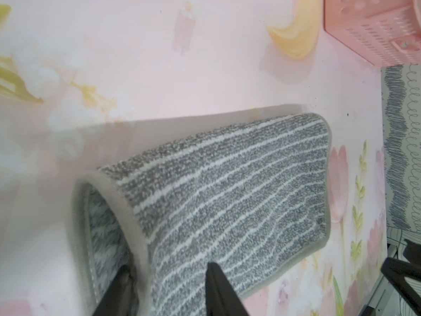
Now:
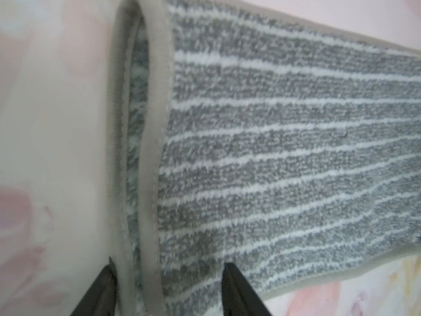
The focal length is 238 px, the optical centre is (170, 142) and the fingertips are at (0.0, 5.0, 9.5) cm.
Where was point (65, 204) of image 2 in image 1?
[55, 297]
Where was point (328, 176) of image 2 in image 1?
[239, 221]
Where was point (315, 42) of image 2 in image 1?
[212, 144]
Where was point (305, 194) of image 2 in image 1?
[229, 243]
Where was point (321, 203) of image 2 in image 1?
[239, 244]
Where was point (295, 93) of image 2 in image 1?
[208, 181]
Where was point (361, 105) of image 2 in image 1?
[250, 164]
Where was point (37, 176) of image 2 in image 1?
[32, 284]
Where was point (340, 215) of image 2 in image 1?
[253, 245]
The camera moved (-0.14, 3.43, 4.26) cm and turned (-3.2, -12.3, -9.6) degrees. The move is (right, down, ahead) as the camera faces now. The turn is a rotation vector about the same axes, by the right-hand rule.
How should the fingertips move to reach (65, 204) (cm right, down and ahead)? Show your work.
Same point in image 1: (55, 297)
Lens distortion: small, but non-square pixels can throw off triangulation
Estimated depth: about 8.7 cm
Right of the camera: about -3.8 cm
Down from the camera: about 2.1 cm
Offset = (right, down, depth) - fingertips = (-3.8, 2.1, 8.7) - (0.0, 5.0, 9.5) = (-3.8, -2.9, -0.8) cm
Between the fingers? no
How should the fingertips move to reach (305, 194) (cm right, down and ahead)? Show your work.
Same point in image 1: (229, 243)
Lens distortion: small, but non-square pixels can throw off triangulation
Estimated depth: about 12.1 cm
Right of the camera = (x - centre x) * depth / focal length = (305 - 170) * 12.1 / 238 = 6.9 cm
Down from the camera = (y - centre y) * depth / focal length = (194 - 142) * 12.1 / 238 = 2.6 cm
Offset = (right, down, depth) - fingertips = (6.9, 2.6, 12.1) - (0.0, 5.0, 9.5) = (6.9, -2.4, 2.6) cm
Between the fingers? no
